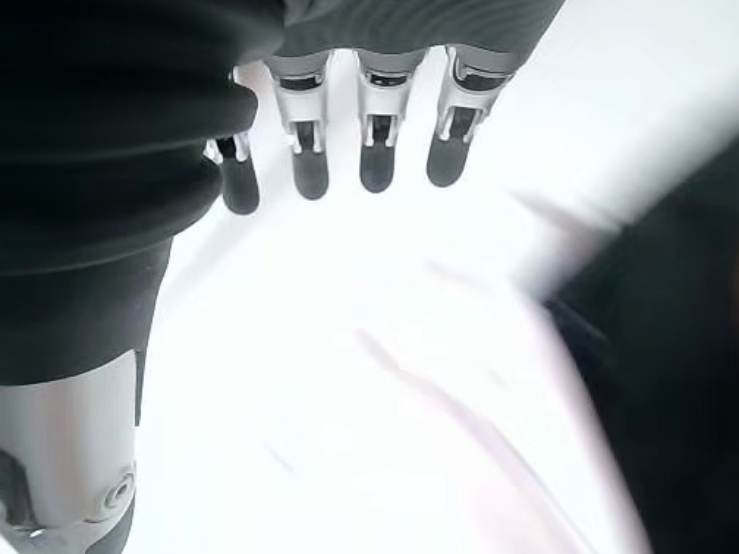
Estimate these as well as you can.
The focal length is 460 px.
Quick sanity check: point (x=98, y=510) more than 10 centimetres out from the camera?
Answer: No.
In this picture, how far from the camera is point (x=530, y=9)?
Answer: 8.8 centimetres.
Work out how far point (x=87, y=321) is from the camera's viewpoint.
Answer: 5.8 centimetres.
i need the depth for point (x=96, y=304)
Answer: 5.8 centimetres.
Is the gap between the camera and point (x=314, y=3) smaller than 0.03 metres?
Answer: No.
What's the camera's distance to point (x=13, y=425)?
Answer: 6.0 centimetres.
